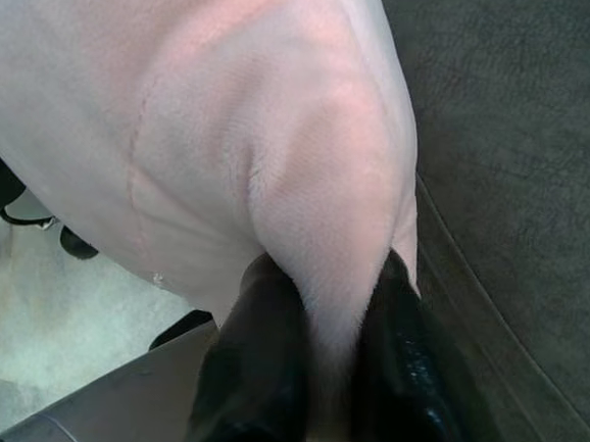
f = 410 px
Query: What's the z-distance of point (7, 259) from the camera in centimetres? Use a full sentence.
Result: From the lens, point (7, 259) is about 72.2cm away.
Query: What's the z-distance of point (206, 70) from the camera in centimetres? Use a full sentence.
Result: From the lens, point (206, 70) is about 7.4cm away.
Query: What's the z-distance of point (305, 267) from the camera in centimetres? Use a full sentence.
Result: From the lens, point (305, 267) is about 6.4cm away.
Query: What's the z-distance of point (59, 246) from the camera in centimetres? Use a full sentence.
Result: From the lens, point (59, 246) is about 69.9cm away.
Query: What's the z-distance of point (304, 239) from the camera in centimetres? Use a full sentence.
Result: From the lens, point (304, 239) is about 6.4cm away.
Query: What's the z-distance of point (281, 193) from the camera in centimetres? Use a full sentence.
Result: From the lens, point (281, 193) is about 6.6cm away.
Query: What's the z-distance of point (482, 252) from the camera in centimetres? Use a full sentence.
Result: Along the camera's viewing axis, point (482, 252) is 27.5cm out.
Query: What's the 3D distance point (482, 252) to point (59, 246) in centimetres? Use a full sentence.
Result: A straight line from point (482, 252) to point (59, 246) would be 68.1cm long.
